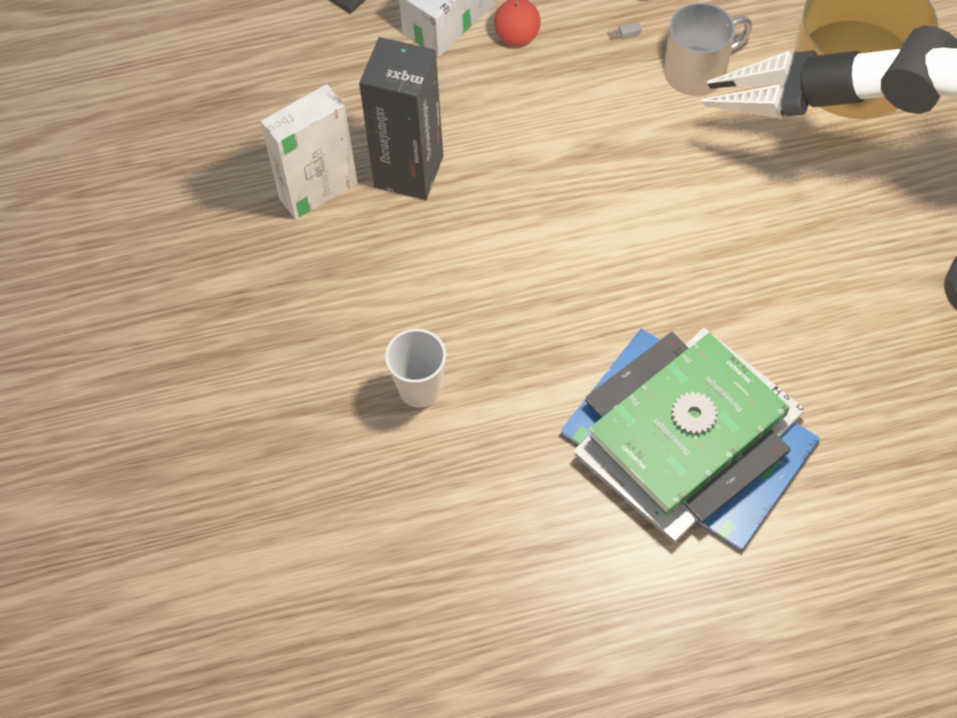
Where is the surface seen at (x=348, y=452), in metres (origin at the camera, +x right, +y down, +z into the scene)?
(-0.150, 0.109, 1.724)

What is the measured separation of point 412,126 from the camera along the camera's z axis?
5.756 ft

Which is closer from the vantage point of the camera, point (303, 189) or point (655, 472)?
point (655, 472)

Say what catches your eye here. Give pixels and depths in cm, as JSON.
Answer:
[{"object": "cup", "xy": [416, 364], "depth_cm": 175.4}, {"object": "mug", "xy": [701, 35], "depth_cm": 196.9}]

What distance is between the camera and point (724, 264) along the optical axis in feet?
6.014

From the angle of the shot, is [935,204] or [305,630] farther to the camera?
[935,204]

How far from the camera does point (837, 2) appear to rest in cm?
197.1

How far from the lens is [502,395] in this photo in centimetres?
175.5

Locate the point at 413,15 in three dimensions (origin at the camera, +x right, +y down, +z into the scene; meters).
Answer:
(-0.086, -0.452, 1.959)

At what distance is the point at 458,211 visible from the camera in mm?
1879

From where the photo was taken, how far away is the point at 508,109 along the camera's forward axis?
195.2cm

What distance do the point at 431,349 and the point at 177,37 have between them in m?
0.630

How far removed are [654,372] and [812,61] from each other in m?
0.398

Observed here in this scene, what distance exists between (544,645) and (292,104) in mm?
693

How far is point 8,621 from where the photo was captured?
5.371 ft

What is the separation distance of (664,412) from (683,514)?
4.63 inches

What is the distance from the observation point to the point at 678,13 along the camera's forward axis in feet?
6.277
